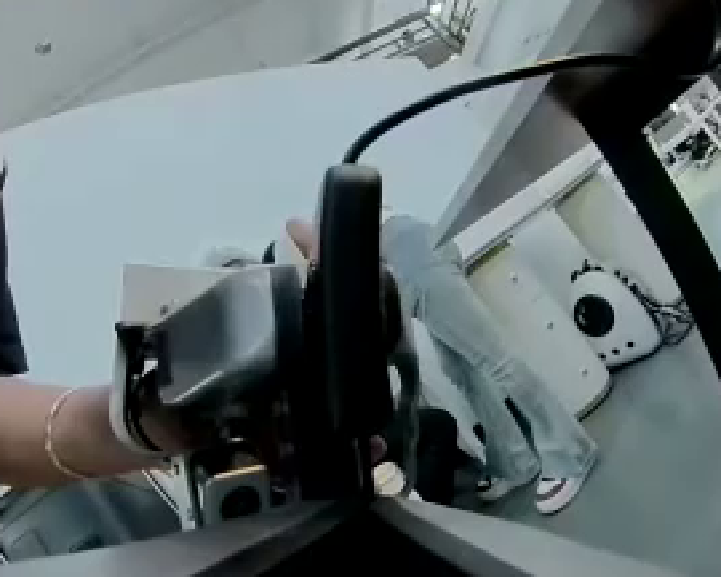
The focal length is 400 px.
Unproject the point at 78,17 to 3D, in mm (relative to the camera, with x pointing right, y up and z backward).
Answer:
(-3627, 3486, -4057)

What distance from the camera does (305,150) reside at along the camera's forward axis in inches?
87.10

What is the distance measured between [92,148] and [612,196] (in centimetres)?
283.0

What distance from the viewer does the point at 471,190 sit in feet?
1.223

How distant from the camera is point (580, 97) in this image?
11.70 inches

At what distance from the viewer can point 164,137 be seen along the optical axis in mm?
2181

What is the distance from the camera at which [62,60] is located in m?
4.391

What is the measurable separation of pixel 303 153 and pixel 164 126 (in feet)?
2.845

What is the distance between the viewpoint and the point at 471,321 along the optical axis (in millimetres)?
1192

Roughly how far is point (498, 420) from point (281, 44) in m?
7.287

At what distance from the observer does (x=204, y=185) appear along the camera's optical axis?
2123 mm

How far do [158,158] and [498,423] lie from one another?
7.192 ft

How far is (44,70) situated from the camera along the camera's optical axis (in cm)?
433.4

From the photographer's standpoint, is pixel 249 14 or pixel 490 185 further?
pixel 249 14

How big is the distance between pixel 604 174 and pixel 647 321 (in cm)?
70.5

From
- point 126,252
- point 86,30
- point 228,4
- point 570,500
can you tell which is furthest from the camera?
point 228,4

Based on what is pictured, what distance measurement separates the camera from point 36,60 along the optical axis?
4.130 m

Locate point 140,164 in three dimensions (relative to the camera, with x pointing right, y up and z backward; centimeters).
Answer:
(-126.6, 71.6, -212.9)

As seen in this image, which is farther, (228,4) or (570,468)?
(228,4)

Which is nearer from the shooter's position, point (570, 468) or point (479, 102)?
point (570, 468)

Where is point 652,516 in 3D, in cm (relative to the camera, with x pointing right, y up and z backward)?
(66.0, -51.6, -71.1)

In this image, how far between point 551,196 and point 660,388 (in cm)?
88.2

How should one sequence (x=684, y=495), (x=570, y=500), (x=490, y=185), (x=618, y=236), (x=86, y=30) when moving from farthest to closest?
(x=86, y=30) > (x=618, y=236) > (x=570, y=500) > (x=684, y=495) > (x=490, y=185)
